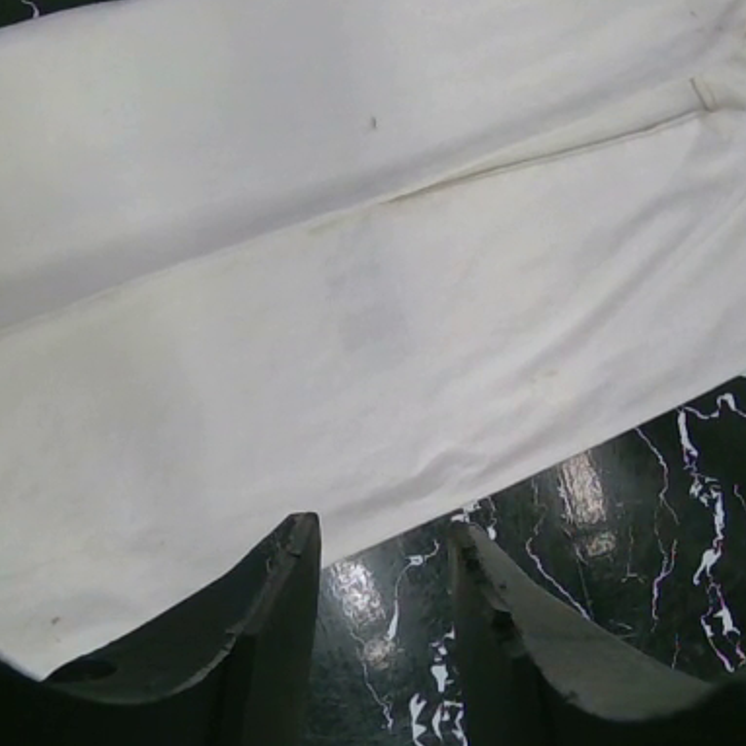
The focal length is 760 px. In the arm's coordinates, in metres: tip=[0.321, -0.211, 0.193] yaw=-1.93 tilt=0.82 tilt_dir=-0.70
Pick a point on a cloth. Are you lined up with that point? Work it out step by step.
Cloth: pixel (240, 246)
Spot straight below the gripper: (243, 439)
Gap right in the image ≈ 0.000 m
Gap up in the image ≈ 0.078 m
Image right, in the arm's axes = (cos(yaw), sin(yaw)) = (cos(-1.93), sin(-1.93)) = (-0.352, -0.936)
Image up, in the arm's axes = (-sin(yaw), cos(yaw)) = (0.936, -0.352)
Move = gap right × image right + gap up × image up = 0.000 × (-0.352, -0.936) + 0.078 × (0.936, -0.352) = (0.073, -0.027) m
Goal = tip + move = (0.321, -0.211) + (0.073, -0.027) = (0.394, -0.238) m
Distance to move = √(0.073² + (-0.027)²) = 0.078 m
Lined up (within 0.02 m)? 0.078 ≥ 0.02, so no
